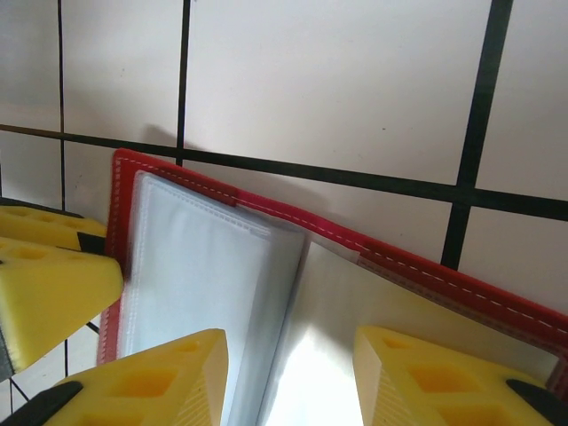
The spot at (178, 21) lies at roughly 5.0 inches from the camera.
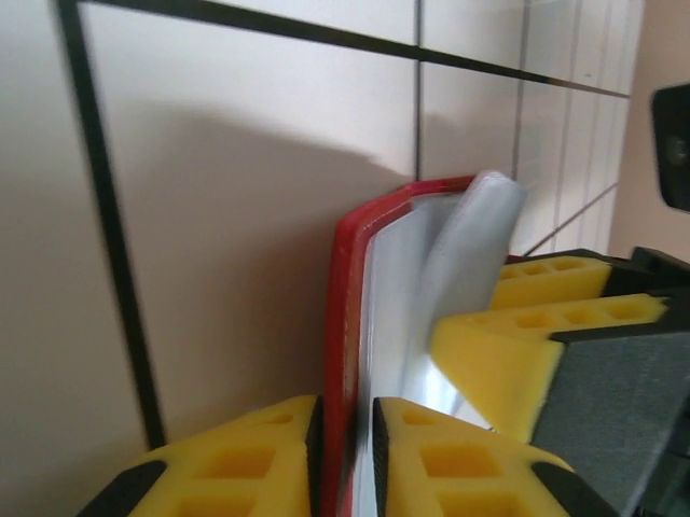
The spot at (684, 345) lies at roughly 4.0 inches from the camera.
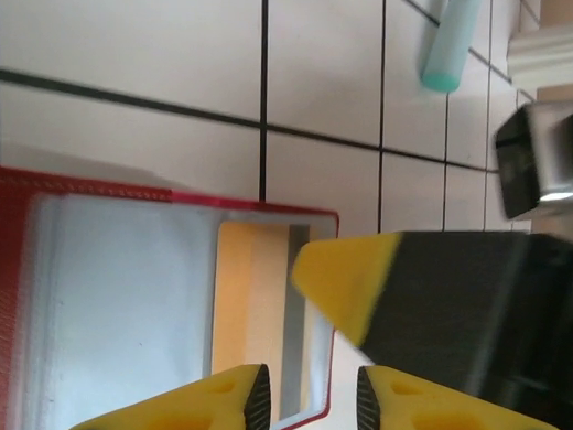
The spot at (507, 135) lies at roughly 7.1 inches from the camera.
